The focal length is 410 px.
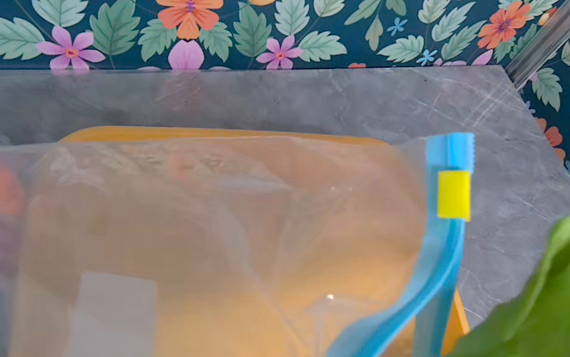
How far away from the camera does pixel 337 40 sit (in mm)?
569

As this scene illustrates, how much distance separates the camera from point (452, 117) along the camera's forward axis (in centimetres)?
60.9

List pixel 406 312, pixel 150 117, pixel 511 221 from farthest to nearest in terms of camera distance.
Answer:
1. pixel 511 221
2. pixel 150 117
3. pixel 406 312

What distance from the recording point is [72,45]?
1.544 feet

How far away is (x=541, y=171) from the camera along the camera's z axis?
60.2 centimetres

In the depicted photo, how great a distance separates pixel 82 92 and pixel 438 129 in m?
0.456

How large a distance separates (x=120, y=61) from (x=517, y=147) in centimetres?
57.0

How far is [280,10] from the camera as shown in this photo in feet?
1.659

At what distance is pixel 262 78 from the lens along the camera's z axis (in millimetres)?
550

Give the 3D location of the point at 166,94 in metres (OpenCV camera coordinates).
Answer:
(-0.134, -0.089, 0.491)

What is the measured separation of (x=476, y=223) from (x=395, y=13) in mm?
286

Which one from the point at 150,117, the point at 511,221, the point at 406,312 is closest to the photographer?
the point at 406,312

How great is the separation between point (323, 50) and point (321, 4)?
7.2 centimetres

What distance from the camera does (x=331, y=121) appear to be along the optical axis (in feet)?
1.774

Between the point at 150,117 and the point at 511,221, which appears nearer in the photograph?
the point at 150,117

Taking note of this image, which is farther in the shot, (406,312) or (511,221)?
(511,221)

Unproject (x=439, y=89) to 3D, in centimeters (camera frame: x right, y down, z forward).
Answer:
(24.6, -13.1, 63.6)

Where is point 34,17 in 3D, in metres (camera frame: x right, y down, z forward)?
(-0.244, -0.148, 0.436)

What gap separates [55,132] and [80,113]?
0.104 ft

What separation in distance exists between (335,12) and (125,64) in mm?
262

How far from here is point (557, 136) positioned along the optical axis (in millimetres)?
685

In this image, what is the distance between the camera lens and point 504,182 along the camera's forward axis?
0.569 m
